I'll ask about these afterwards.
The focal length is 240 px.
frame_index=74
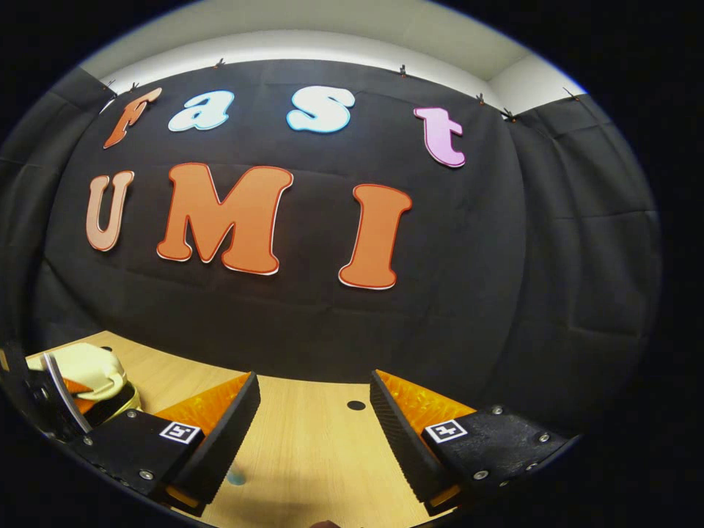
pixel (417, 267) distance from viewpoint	24.5 in
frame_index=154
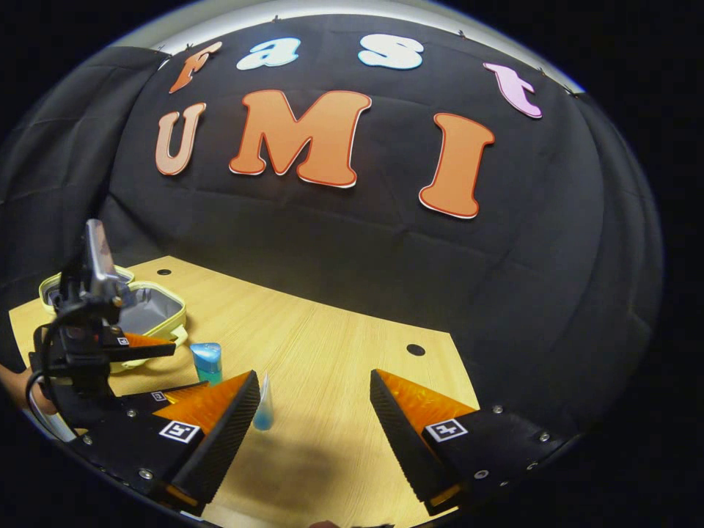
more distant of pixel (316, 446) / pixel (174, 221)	pixel (174, 221)
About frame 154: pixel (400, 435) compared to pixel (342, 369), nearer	pixel (400, 435)
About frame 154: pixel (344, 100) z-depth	17.7 in
